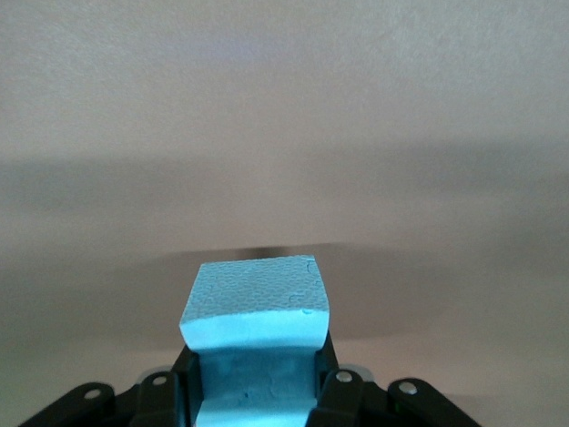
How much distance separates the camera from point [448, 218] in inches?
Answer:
About 8.8 inches.
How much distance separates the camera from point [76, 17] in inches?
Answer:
About 7.1 inches.
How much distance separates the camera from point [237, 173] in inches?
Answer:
About 8.2 inches.
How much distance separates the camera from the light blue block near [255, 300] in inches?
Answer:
About 5.5 inches.
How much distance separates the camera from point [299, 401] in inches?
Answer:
About 5.5 inches.
